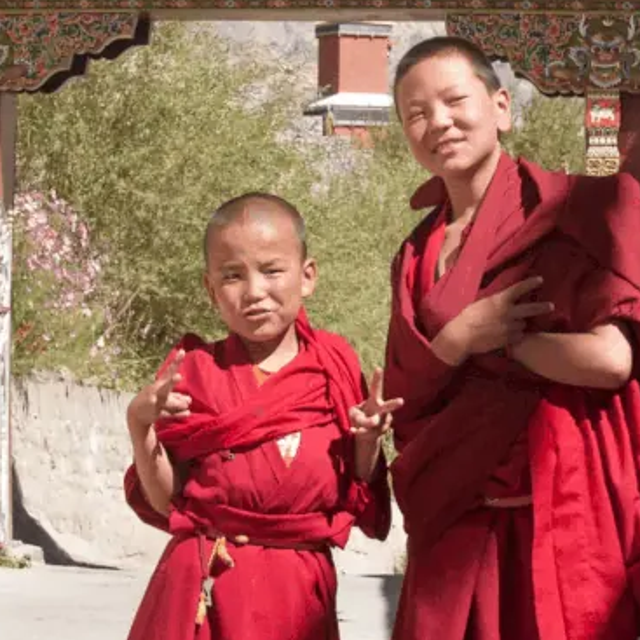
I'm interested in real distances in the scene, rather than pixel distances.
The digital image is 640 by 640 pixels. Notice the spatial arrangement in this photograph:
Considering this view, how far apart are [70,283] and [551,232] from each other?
47.8 feet

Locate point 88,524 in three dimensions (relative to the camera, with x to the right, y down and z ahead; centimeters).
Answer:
(-160, 140, 1614)

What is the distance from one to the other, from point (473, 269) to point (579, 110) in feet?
105

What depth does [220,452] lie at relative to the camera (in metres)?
4.00

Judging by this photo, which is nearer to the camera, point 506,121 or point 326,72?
point 506,121

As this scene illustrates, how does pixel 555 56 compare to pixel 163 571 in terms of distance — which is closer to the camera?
pixel 163 571

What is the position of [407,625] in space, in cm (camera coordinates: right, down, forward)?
(15, 52, 399)

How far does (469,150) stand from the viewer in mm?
4041

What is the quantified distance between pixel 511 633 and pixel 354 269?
1918 cm

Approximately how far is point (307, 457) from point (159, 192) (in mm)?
15689

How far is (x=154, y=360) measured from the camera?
19890 millimetres

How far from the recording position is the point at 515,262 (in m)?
3.99

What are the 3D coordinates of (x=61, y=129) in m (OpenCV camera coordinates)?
(-2.11, -1.55, 19.30)

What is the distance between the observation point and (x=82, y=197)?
63.8 feet

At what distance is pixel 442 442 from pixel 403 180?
2612 cm

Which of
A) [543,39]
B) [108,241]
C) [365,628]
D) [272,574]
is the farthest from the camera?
[108,241]

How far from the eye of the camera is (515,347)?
3.91 metres

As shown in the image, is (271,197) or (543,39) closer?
(271,197)

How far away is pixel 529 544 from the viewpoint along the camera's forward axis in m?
3.93

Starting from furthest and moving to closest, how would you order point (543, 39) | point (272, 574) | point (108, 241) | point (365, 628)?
1. point (108, 241)
2. point (543, 39)
3. point (365, 628)
4. point (272, 574)

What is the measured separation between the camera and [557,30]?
12822mm

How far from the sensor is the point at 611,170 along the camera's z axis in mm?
13009

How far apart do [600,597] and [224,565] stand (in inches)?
25.1
